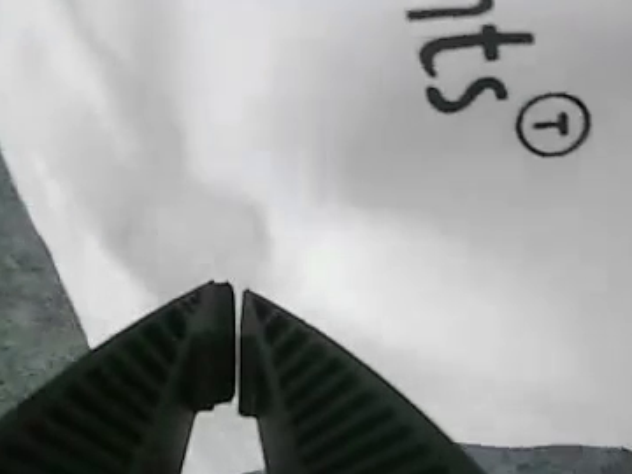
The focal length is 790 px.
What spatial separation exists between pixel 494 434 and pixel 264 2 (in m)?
0.118

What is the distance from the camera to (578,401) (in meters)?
0.190

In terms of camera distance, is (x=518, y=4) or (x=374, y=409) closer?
(x=374, y=409)

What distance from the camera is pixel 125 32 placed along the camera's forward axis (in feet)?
0.469

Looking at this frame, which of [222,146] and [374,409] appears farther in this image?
[222,146]

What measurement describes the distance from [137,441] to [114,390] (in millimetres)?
10

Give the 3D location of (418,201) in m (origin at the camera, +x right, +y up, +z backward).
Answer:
(0.021, 0.007, -0.163)

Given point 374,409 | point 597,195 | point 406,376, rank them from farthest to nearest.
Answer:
point 406,376, point 597,195, point 374,409

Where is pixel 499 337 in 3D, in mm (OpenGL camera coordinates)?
(41, -22, -181)

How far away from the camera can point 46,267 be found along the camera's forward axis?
17.0 cm

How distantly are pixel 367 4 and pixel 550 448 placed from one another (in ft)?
0.392

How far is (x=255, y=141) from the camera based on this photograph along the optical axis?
0.511 feet

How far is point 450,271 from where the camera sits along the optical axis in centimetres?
17.2

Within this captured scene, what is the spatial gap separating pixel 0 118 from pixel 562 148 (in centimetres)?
11.1

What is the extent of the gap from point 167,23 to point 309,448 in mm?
83

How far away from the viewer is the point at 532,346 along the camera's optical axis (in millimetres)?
182

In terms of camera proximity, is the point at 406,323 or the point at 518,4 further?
the point at 406,323

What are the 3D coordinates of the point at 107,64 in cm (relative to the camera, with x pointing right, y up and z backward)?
(-3.9, 3.3, -14.6)

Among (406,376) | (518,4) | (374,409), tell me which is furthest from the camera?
(406,376)

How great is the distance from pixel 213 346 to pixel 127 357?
15 mm

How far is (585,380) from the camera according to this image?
0.612 feet

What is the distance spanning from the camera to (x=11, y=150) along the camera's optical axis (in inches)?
6.12

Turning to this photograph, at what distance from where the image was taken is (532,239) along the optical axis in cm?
16.8
